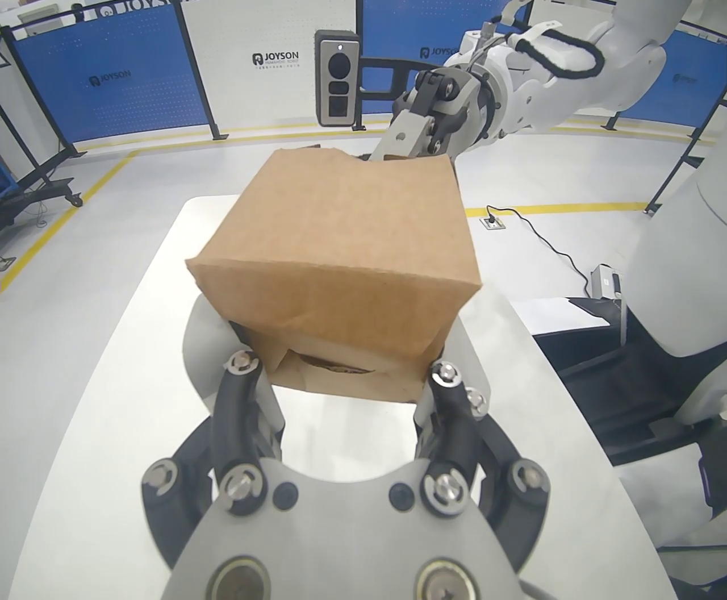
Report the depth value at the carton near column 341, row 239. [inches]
3.1 in
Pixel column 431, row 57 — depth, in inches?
94.1 in
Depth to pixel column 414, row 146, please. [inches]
6.2 in
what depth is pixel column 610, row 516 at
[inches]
9.5 in
